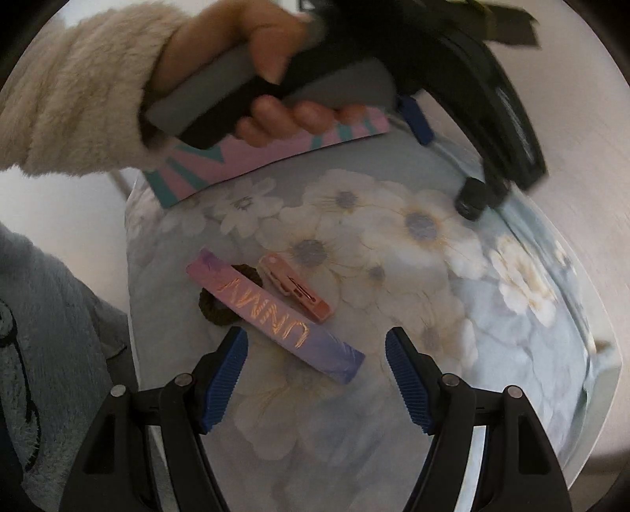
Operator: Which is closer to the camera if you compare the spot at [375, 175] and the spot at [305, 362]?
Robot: The closer one is the spot at [305, 362].
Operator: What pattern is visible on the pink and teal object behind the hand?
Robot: Pink and teal stripes
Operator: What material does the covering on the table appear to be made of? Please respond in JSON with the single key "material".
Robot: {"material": "fabric"}
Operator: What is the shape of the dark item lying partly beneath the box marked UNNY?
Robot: Ring-shaped
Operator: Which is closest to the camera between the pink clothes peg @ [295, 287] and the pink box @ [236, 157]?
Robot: The pink clothes peg is closest.
